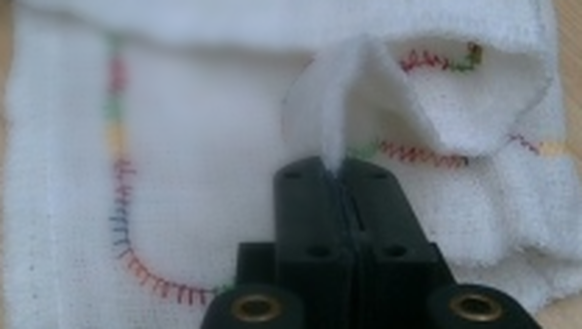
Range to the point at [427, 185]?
Approximately 15.3 centimeters.

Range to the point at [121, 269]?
14.0 centimeters, roughly.

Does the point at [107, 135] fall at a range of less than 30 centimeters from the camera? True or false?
true

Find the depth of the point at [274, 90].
Approximately 16.7 centimeters.

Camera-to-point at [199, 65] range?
Looks like 16.9 centimeters.

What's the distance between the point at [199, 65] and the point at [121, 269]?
Approximately 6.1 centimeters.

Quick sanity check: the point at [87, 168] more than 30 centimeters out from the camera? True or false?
false

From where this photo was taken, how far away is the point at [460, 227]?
Approximately 15.2 centimeters.

